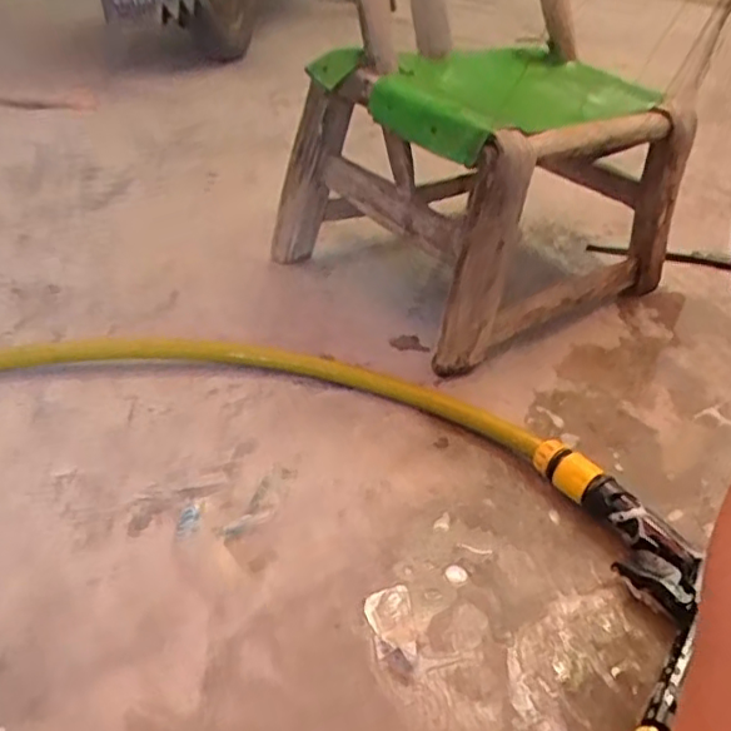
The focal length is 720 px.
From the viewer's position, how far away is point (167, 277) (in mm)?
840

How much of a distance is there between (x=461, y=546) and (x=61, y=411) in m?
0.360

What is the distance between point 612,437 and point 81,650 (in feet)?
1.600

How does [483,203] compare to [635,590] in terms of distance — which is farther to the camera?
[483,203]

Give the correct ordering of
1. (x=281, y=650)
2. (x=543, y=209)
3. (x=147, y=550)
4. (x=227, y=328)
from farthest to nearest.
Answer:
(x=543, y=209)
(x=227, y=328)
(x=147, y=550)
(x=281, y=650)

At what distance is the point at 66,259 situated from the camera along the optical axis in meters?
0.832

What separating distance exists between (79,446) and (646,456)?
0.504m

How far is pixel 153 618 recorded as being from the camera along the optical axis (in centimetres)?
47.1

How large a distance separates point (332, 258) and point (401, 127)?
250 millimetres

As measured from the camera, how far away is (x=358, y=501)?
1.874 feet

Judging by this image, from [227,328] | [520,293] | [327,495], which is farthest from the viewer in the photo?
[520,293]

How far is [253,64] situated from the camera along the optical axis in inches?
74.63

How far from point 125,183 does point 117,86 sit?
0.430m

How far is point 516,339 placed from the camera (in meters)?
0.789

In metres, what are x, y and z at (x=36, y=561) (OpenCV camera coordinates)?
(-0.228, 0.136, 0.498)

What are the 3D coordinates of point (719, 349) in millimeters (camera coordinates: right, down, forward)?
(410, -18, 832)

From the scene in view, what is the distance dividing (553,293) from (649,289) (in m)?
0.216

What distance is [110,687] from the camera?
430 millimetres

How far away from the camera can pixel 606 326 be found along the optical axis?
33.63 inches

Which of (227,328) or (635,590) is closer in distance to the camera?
(635,590)

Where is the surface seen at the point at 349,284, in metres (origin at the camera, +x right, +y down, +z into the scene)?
(-0.019, -0.098, 0.867)

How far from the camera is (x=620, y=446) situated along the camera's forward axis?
0.676 meters

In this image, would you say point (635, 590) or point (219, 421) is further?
point (219, 421)
